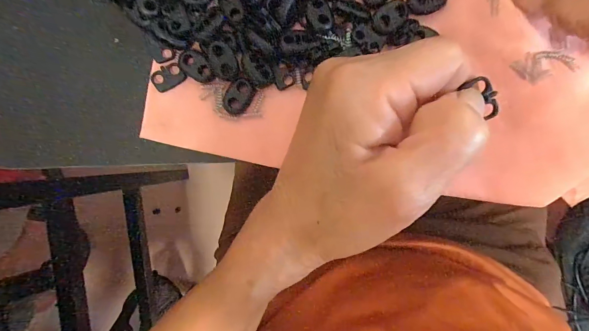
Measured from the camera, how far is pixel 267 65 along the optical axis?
6.94 inches

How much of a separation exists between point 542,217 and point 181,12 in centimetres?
42.2

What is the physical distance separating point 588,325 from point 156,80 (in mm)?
615

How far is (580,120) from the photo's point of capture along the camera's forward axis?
172 mm

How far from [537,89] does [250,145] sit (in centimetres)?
16.2

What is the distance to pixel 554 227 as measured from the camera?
456 mm

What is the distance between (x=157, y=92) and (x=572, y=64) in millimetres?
228

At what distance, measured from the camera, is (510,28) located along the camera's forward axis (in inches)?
6.80

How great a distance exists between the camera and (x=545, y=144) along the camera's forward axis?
6.83 inches

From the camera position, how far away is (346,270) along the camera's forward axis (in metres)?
0.277

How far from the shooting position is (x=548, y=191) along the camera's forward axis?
0.573 feet

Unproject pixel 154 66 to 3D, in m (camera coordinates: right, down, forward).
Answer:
(-0.078, -0.056, 0.178)

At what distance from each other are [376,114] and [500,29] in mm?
121

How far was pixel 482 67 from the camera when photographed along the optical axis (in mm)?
174

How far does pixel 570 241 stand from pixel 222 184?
1.618 ft

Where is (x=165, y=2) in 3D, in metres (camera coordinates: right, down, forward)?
(-0.070, -0.089, 0.172)

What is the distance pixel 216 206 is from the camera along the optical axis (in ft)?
0.872

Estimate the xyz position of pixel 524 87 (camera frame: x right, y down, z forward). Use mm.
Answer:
(126, -43, 174)
